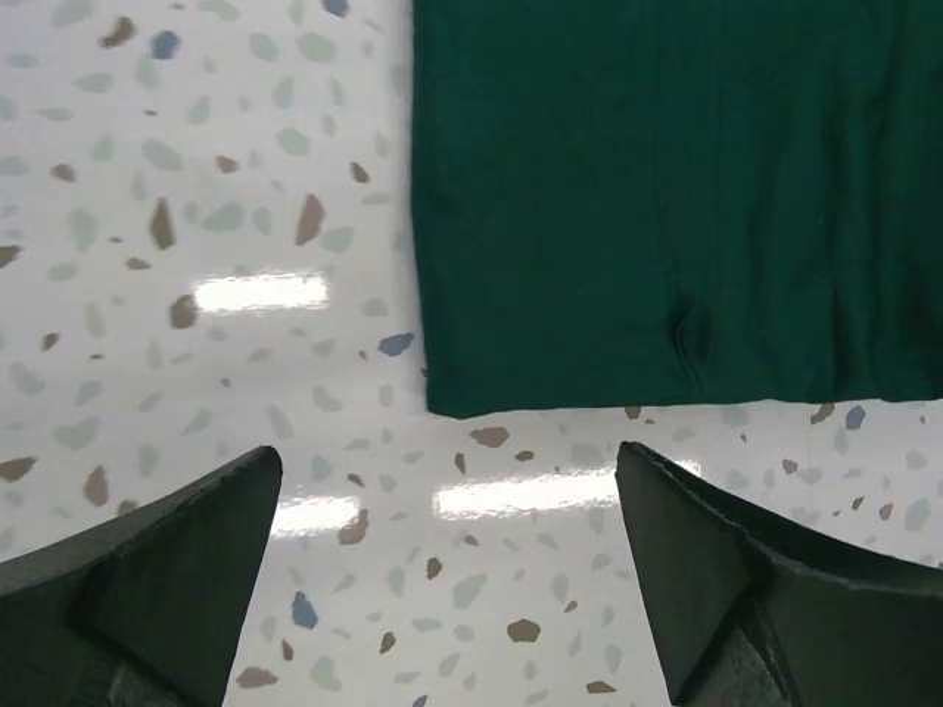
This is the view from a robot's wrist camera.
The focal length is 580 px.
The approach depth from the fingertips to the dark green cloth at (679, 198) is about 194 millimeters.
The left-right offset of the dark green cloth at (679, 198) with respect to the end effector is 119 millimeters to the right.
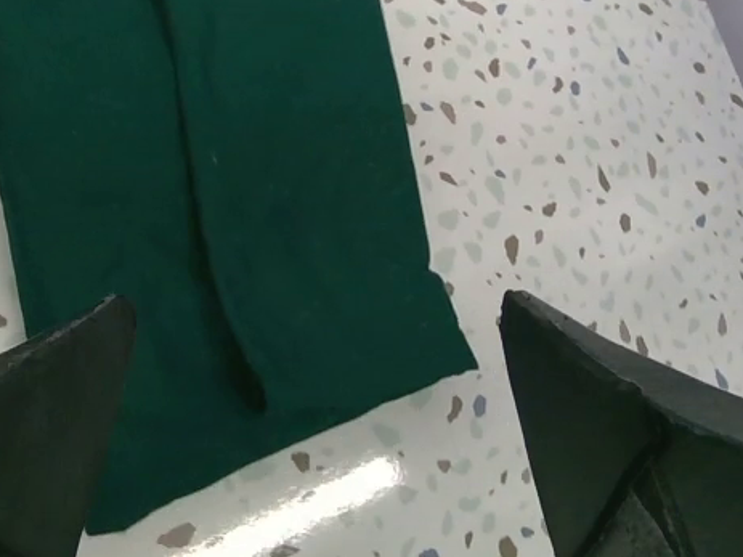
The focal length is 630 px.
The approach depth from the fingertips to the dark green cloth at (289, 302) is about 135 millimeters.
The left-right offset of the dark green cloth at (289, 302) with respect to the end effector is 31 millimeters to the left.
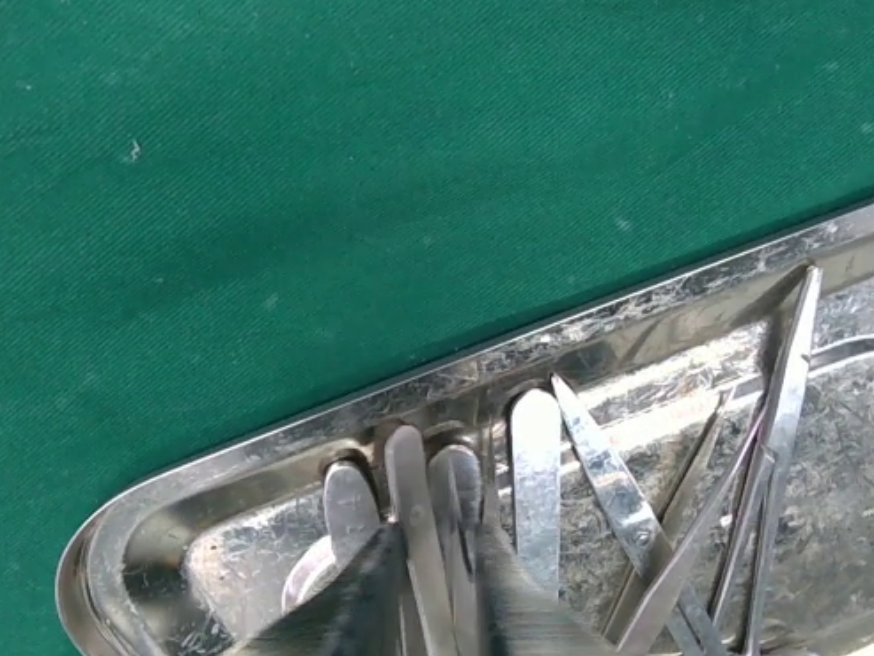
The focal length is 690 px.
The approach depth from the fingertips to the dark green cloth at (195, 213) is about 29 millimeters.
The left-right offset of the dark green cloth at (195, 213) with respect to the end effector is 42 millimeters to the left.
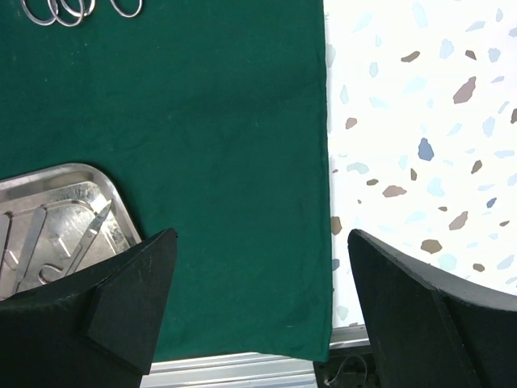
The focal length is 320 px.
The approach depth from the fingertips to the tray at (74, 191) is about 113 millimeters.
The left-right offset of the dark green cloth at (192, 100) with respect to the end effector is 59 millimeters to the left.
